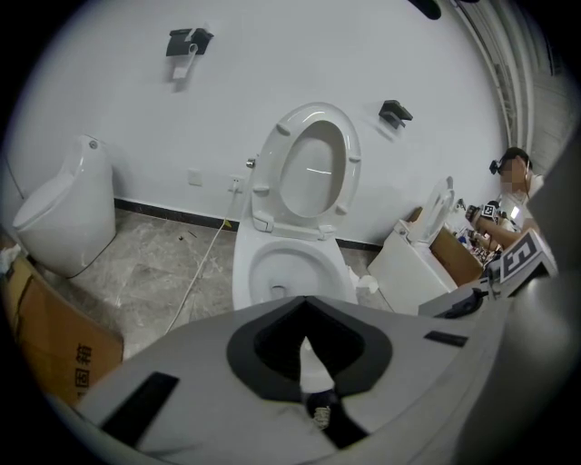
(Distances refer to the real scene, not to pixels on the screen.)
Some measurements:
1. Now find how far the spot at (x=228, y=261) is from the spot at (x=314, y=160).
675 mm
2. Looking at this photo, is the spot at (x=422, y=173) farther from the camera than the spot at (x=314, y=160)?
Yes
3. What's the spatial distance between the spot at (x=184, y=214) and the spot at (x=414, y=208)?
1872 mm
4. So how far away from us is the spot at (x=259, y=183) in this picture?
376 mm
5. What's the range from the camera to the spot at (x=414, y=208)?
1068 mm
6. Compute the depth of the spot at (x=184, y=214) in camera coordinates.
745 mm
